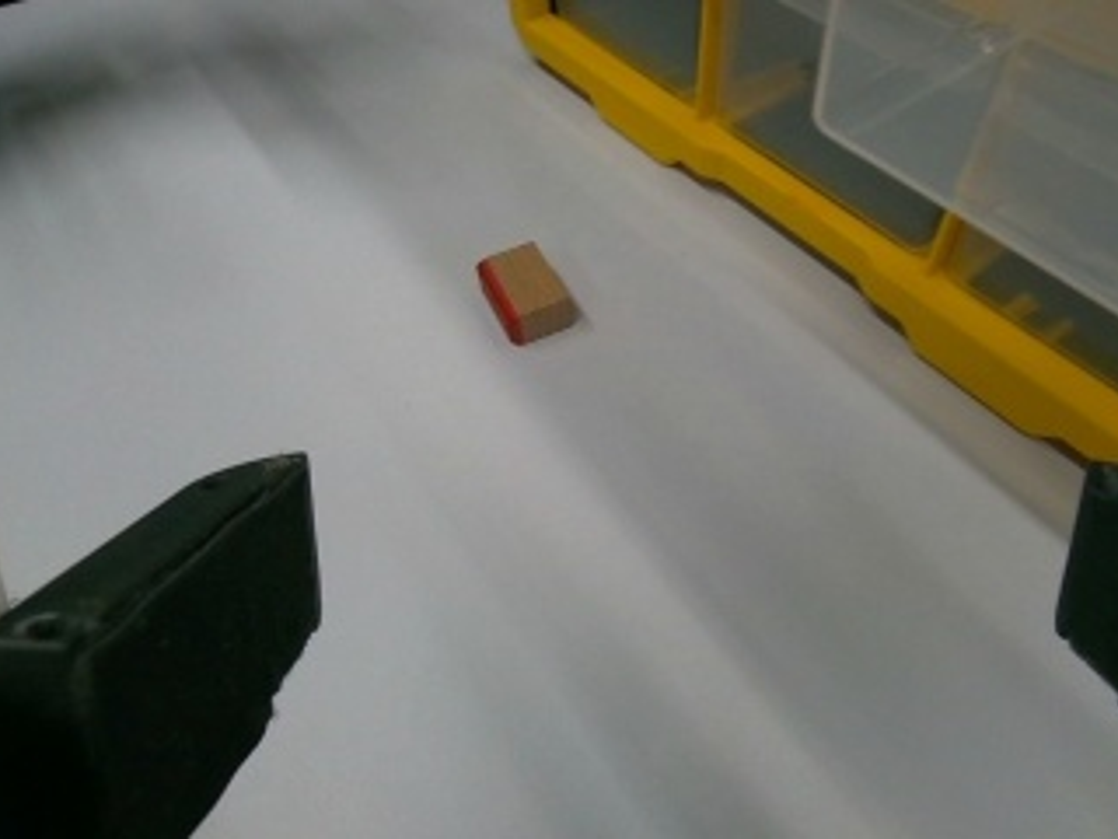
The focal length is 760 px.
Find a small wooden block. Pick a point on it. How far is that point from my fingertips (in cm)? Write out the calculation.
Where the fingertips would meet: pixel (670, 463), depth ≈ 11.2 cm
Small wooden block: pixel (525, 291), depth ≈ 27.9 cm
Forward = object depth - fingertip depth = 27.9 - 11.2 = 16.7 cm
Right of the fingertips ≈ -4.0 cm
Down from the fingertips ≈ -5.3 cm
Distance = √(forward² + right² + down²) = √(16.7² + (-4.0)² + (-5.3)²) = 18.0 cm
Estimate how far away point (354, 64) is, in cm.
40.4
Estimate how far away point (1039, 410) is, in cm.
24.3
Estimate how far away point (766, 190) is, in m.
0.303
